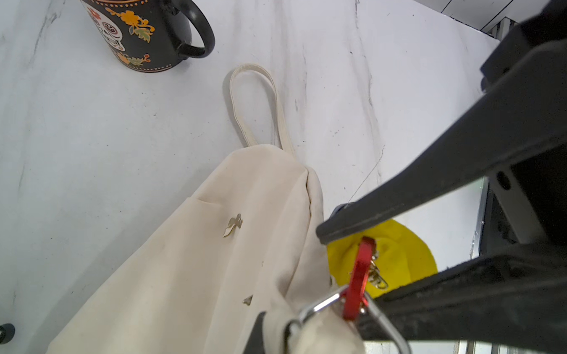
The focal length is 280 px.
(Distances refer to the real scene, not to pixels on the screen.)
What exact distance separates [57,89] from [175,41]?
0.148 m

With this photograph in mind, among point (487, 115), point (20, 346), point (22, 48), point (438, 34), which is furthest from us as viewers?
point (438, 34)

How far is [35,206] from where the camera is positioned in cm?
29.5

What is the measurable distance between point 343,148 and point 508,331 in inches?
11.95

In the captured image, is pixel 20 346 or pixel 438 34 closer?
pixel 20 346

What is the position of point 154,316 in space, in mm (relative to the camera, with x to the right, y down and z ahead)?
(-113, 114, 256)

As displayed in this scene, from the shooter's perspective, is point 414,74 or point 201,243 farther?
point 414,74

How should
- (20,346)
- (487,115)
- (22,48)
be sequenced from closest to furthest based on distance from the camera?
(487,115) < (20,346) < (22,48)

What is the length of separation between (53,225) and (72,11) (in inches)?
10.07

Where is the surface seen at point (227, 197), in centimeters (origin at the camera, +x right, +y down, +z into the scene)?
(-5.6, 1.9, 28.8)

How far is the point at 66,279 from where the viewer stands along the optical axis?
0.284m

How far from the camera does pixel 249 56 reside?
0.377 meters

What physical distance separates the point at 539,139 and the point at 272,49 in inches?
14.58

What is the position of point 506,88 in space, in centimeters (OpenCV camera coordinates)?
(5.0, -1.9, 6.1)

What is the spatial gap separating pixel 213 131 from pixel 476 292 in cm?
31.2

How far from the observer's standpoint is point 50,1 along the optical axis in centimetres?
35.7

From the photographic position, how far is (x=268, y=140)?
35.0 cm

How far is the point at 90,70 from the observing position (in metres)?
0.340

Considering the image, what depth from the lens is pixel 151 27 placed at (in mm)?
288

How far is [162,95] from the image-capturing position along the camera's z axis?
1.130 feet

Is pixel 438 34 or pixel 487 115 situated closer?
pixel 487 115

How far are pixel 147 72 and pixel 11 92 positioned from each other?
0.477ft

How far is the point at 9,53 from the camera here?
1.087ft
